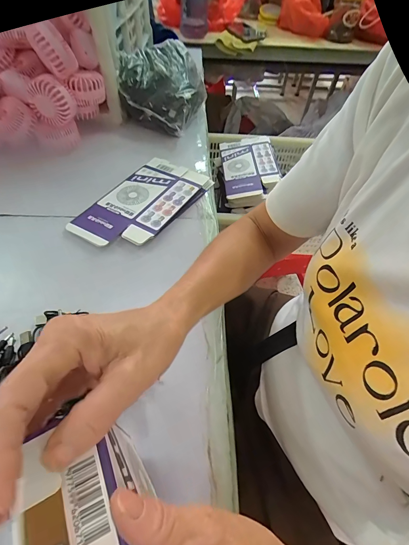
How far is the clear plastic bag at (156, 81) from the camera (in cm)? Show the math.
Endpoints: (171, 39), (171, 135)
Real size ~ 19.5 cm
Size in the image = 135 - 39 = 96 px
Focal length ~ 290 px
Depth = focal length * real size / size in the image = 290 * 19.5 / 96 = 58.9 cm
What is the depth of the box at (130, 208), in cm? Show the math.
Endpoints: (66, 228), (213, 182)
Real size ~ 24.6 cm
Size in the image = sqrt((213 - 66)**2 + (228 - 182)**2) = 154 px
Depth = focal length * real size / size in the image = 290 * 24.6 / 154 = 46.3 cm
